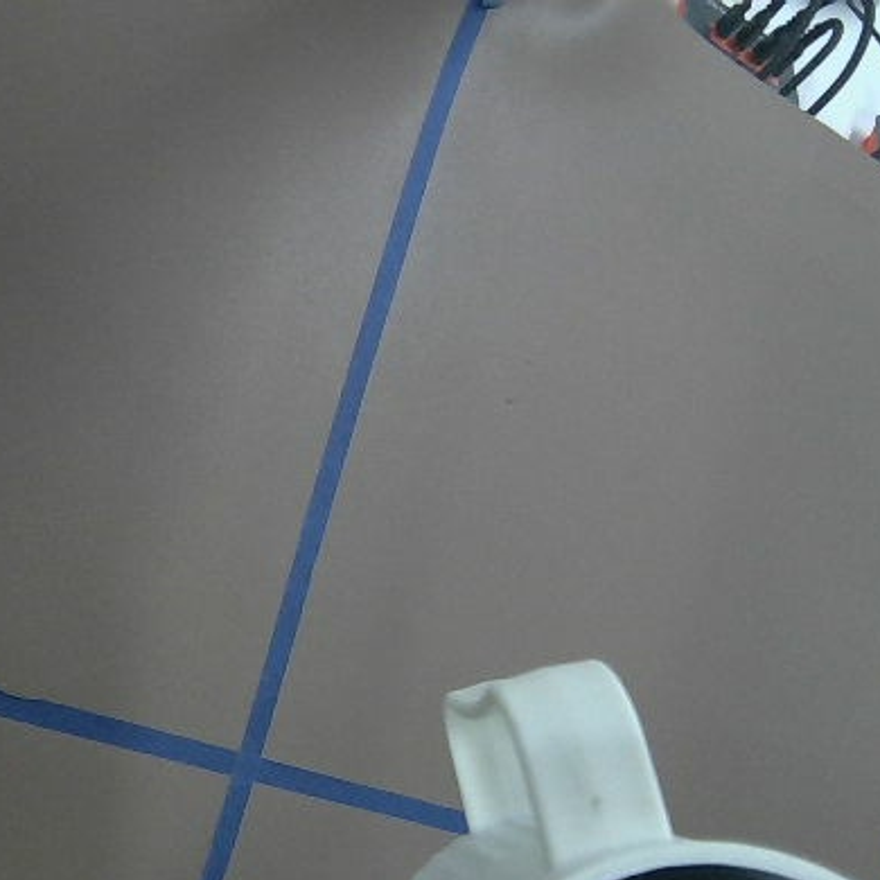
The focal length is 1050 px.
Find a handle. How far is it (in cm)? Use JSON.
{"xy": [549, 750], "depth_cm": 17.5}
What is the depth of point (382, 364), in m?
0.45
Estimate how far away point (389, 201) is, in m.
0.45
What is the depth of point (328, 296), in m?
0.44
